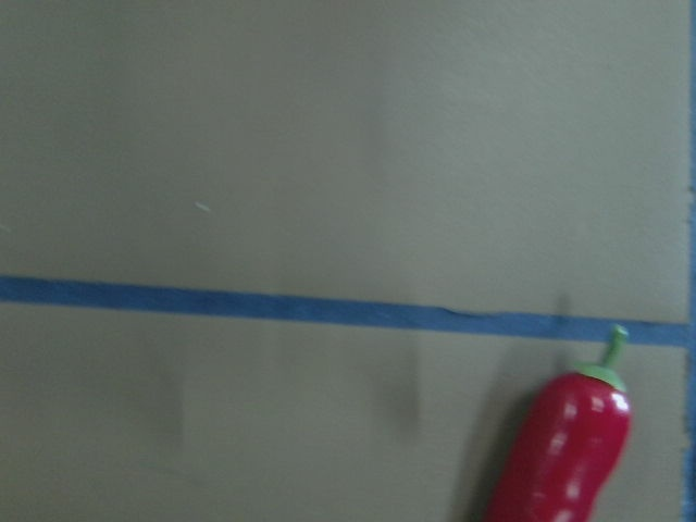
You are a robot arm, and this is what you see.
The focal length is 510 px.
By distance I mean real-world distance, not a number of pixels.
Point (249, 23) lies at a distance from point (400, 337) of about 14.2cm.
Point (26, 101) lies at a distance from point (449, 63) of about 17.0cm.
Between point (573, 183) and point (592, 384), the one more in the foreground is point (592, 384).
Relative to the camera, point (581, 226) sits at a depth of 21.6cm.
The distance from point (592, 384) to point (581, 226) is 6.8cm.
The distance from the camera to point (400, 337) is 20.4cm.
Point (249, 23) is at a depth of 20.6cm.
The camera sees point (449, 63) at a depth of 21.4cm.
